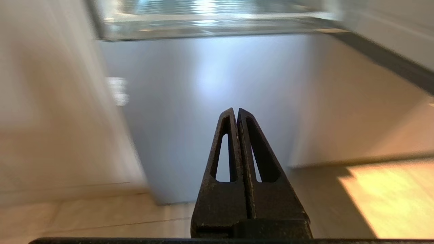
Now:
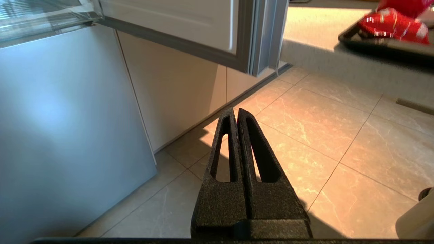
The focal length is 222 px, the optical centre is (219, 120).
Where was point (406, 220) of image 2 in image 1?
out of view
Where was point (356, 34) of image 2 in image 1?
out of view
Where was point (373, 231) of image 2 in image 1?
out of view
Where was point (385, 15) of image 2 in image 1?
out of view
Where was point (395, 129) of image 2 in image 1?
out of view
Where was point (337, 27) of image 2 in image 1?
out of view
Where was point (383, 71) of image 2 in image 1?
out of view
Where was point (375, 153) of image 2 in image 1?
out of view
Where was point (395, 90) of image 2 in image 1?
out of view
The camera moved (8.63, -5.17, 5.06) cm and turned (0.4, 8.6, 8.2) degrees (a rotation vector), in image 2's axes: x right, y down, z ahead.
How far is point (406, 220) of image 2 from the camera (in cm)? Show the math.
Match in image 1: out of view, so can't triangulate
Estimated depth ≈ 90.9 cm
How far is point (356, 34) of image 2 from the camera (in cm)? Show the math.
Match in image 1: out of view, so can't triangulate
Estimated depth ≈ 36.4 cm
